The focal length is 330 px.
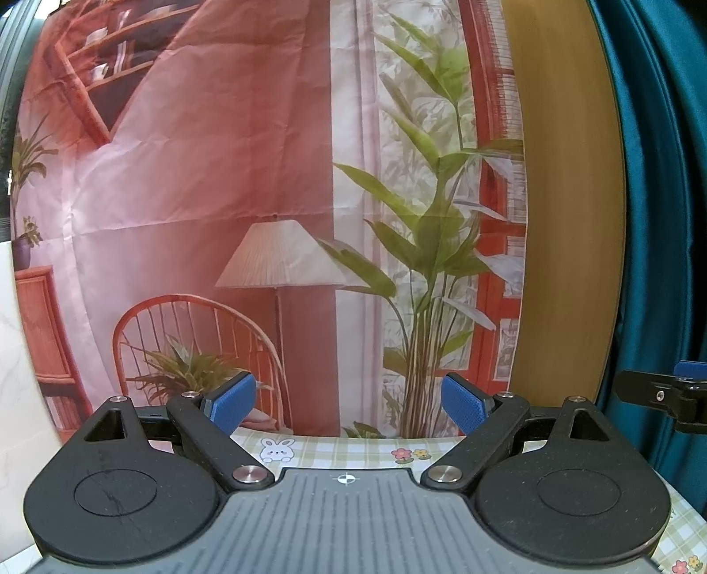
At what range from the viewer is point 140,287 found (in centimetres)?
55.7

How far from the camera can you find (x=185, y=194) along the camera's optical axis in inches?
20.47

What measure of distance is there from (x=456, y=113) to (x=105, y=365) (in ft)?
2.962

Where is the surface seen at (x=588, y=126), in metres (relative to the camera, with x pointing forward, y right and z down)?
(0.491, 0.527, -0.366)

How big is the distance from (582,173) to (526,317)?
33.7 centimetres

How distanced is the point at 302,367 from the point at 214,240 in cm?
29.6

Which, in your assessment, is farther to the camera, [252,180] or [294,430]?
[294,430]

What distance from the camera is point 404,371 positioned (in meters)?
0.644

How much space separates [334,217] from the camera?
0.550 metres

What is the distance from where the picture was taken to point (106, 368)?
0.601m

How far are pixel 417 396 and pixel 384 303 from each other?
225 millimetres

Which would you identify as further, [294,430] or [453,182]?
[294,430]

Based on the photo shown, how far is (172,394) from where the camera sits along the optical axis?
0.646 meters

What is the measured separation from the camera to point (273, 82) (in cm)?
47.7

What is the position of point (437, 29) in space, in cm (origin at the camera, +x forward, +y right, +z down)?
(44.8, 17.3, -49.9)

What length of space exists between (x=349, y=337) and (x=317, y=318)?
7.2cm

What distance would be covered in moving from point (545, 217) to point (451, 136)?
247 mm

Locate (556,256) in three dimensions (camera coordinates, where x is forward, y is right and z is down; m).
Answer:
(0.565, 0.429, -0.079)

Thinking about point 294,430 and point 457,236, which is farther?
point 294,430

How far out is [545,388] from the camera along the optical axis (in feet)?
2.111

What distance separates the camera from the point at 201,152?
1.648ft
